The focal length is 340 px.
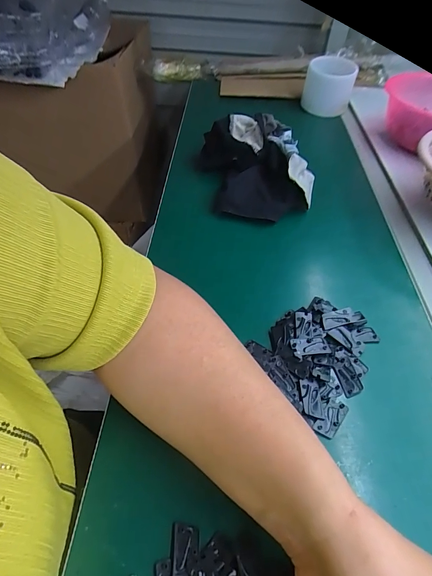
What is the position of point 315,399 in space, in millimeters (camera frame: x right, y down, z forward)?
(83, 94, 282)

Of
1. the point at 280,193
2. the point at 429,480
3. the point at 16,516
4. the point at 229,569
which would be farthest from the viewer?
the point at 280,193

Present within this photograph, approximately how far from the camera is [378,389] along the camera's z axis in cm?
29.2

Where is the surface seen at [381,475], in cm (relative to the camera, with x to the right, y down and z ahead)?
(12.3, 14.0, 25.1)

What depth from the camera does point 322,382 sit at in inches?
11.47

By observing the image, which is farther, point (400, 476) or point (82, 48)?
point (82, 48)

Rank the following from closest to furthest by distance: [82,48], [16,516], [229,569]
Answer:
[16,516]
[229,569]
[82,48]

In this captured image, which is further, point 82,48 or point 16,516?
point 82,48

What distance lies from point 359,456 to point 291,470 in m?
0.112

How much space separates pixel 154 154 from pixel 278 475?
3.337ft

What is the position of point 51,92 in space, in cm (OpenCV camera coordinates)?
(-33.3, -39.5, 68.2)

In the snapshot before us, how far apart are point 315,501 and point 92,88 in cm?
80.0

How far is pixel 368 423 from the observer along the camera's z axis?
10.81 inches

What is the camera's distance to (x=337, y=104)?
613mm

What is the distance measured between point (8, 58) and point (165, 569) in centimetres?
72.6

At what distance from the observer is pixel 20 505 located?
16.5 centimetres

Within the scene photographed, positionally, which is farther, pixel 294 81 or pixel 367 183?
pixel 294 81

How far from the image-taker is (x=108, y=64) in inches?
25.80

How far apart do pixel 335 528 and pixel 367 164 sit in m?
0.507

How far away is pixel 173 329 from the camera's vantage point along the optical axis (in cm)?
23.4

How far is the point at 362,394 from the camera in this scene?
0.289m

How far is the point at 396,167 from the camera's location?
497mm

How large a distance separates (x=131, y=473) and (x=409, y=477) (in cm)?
20.4
